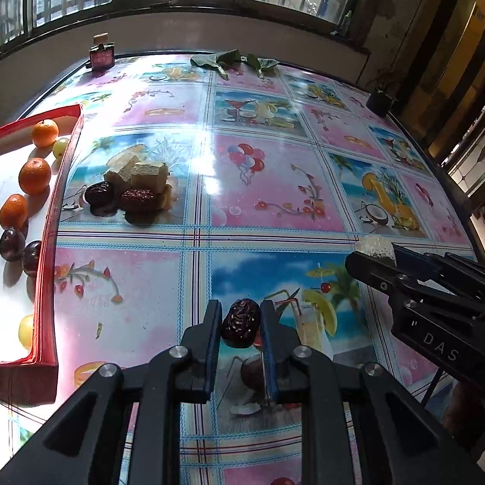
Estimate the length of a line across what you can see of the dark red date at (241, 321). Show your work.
Physical span ≈ 2.7 cm
Opposite edges: (231, 347), (251, 299)
Apparent span = √((251 - 231)² + (347 - 299)²) = 52 px
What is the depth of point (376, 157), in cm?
30.6
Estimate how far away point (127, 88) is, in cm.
29.8
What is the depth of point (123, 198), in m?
0.17
